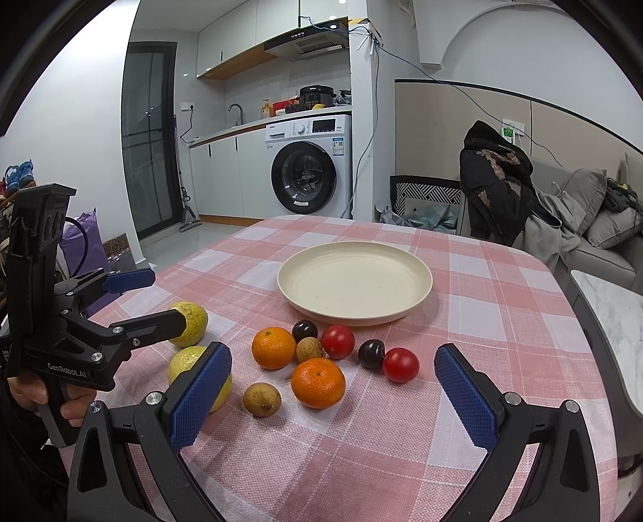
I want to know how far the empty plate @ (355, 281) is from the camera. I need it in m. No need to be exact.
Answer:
about 0.3 m
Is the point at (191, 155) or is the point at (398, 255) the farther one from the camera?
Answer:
the point at (191, 155)
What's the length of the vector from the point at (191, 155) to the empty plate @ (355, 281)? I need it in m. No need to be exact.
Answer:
about 2.5 m
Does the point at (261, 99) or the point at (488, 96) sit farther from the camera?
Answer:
the point at (261, 99)
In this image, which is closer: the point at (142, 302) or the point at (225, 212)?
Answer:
the point at (142, 302)
